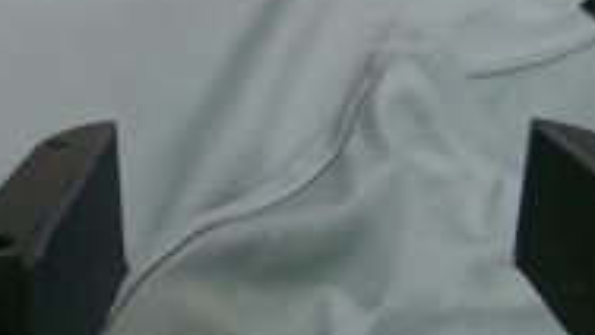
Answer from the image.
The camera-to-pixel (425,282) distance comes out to 163 millimeters.
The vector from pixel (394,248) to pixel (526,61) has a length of 76 millimeters.
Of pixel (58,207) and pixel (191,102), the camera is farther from pixel (191,102).
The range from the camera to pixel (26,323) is 68 millimeters.
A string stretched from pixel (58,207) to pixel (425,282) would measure 106 millimeters.
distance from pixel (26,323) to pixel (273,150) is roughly 107 millimeters
